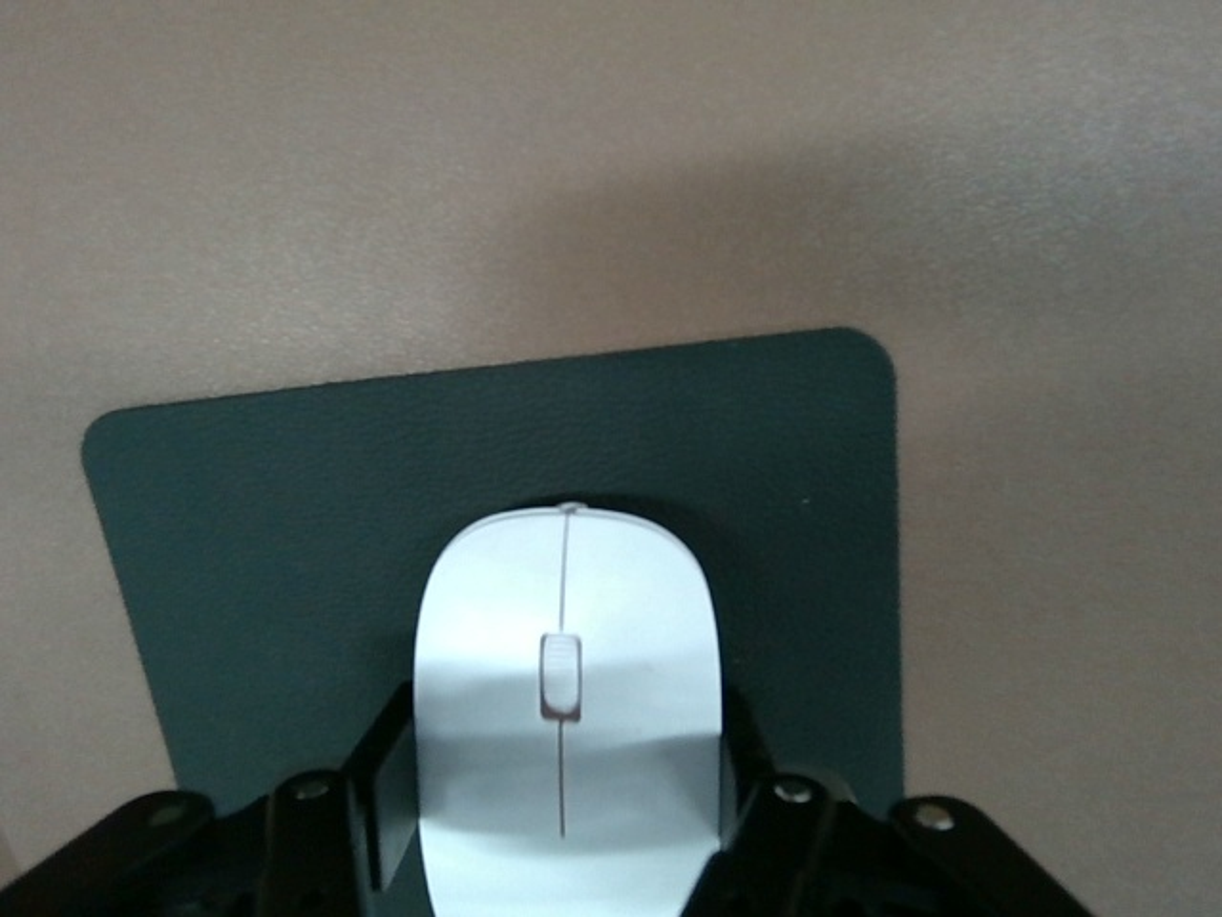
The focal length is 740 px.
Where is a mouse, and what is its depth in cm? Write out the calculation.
Location: (566, 667)
Endpoints: (415, 709), (720, 709)
Size in the image = 720 − 415 = 305 px
Real size ≈ 5.5 cm
Depth = focal length × real size ÷ size in the image = 740 × 5.5 ÷ 305 = 13.3 cm
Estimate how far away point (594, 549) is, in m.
0.131
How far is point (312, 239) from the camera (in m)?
0.139
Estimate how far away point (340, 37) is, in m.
0.131
